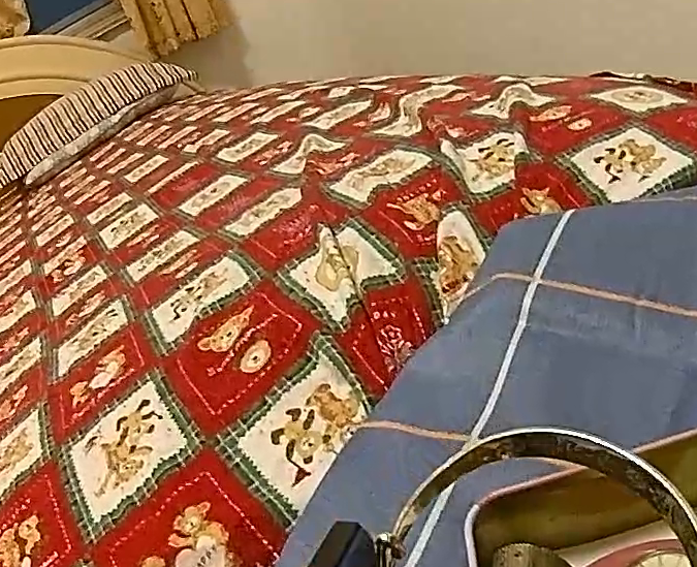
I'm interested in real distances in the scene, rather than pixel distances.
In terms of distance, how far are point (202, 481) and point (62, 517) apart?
102 mm

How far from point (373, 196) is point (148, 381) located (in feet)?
0.688

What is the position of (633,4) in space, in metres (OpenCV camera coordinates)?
(0.646, -0.716, 1.354)

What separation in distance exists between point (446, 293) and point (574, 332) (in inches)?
3.92

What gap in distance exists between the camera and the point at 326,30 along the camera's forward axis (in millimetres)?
2408

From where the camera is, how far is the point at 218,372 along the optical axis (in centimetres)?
37.9

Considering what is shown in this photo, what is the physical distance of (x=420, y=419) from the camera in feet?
0.896

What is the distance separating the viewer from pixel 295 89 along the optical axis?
115.7 centimetres

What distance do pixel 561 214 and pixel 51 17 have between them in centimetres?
214.8

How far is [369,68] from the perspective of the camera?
2.403 metres

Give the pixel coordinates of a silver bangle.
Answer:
(430,499)

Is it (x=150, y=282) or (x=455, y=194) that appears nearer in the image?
(x=455, y=194)

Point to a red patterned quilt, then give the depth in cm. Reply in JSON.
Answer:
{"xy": [120, 328], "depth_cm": 49.8}

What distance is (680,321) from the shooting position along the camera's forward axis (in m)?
0.259

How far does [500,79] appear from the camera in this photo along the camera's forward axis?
0.717 m

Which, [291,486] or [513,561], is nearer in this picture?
[513,561]

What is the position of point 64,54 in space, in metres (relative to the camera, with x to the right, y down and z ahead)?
(-0.975, -0.750, 1.851)

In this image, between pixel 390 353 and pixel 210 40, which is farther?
pixel 210 40

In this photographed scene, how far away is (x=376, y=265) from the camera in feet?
1.315
